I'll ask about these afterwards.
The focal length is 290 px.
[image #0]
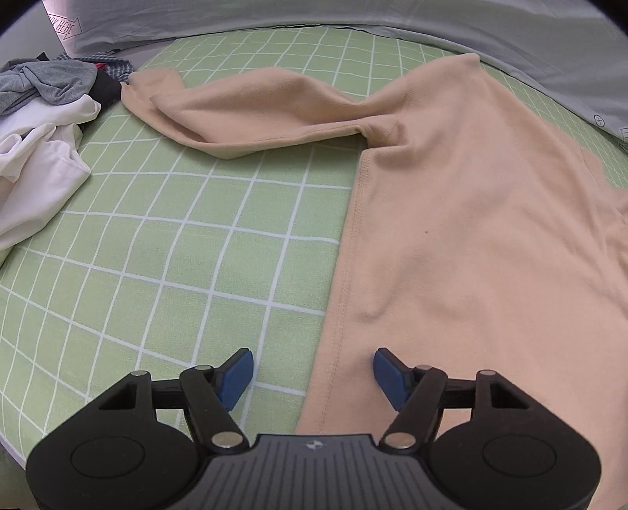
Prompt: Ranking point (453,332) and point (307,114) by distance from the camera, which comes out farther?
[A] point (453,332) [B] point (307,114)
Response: B

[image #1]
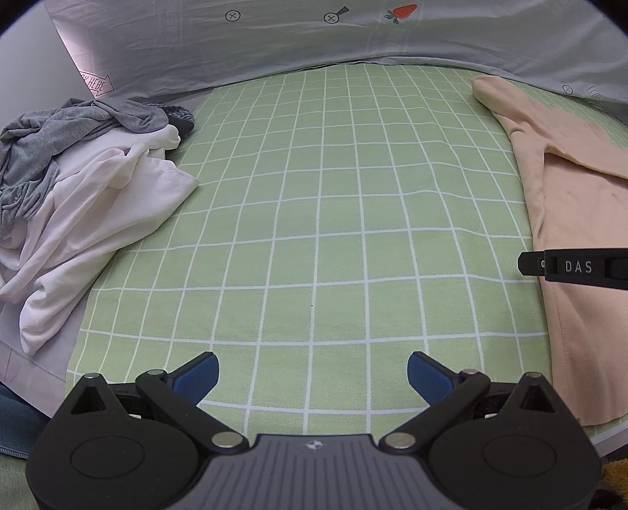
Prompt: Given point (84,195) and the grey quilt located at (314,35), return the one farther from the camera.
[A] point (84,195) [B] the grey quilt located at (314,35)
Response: B

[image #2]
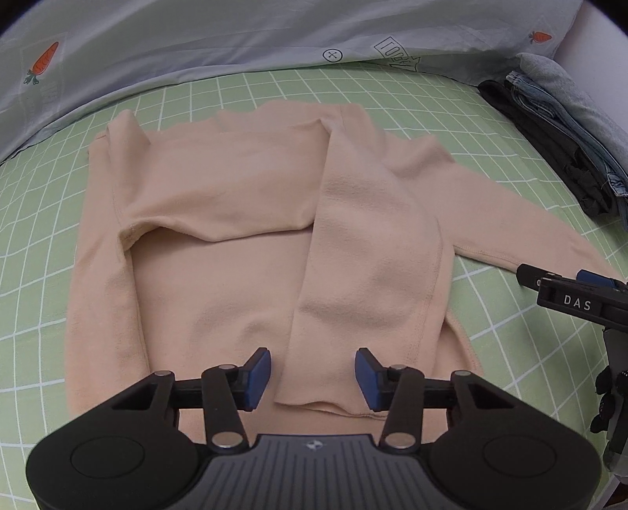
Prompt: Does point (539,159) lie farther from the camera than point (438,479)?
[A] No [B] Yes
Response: B

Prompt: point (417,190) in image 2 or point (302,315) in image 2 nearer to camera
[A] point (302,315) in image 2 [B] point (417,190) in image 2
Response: A

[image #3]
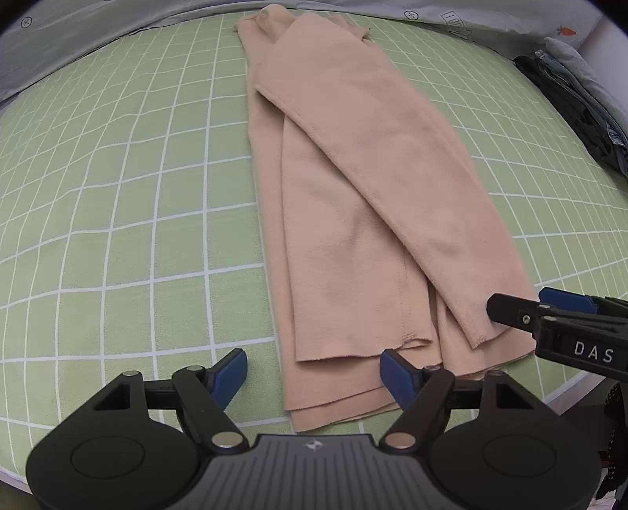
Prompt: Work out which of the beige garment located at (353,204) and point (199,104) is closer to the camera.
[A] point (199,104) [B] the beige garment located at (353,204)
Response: B

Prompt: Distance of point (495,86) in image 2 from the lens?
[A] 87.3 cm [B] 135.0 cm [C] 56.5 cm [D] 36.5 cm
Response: D

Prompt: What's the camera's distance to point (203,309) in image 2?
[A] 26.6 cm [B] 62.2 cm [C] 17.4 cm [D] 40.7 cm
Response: C

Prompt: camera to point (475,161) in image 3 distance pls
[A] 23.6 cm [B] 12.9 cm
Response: A

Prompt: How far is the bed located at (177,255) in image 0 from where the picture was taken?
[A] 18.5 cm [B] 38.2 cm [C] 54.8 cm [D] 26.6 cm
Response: A

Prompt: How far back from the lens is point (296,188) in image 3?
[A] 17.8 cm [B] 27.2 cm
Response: A

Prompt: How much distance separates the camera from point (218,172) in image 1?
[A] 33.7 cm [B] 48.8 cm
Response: A

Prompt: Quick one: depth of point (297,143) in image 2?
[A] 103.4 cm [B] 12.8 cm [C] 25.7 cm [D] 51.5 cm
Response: C

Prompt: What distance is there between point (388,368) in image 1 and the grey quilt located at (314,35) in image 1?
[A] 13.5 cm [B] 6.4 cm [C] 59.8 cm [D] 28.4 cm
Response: C

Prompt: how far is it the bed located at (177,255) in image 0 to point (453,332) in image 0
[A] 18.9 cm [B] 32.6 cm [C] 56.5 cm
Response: A

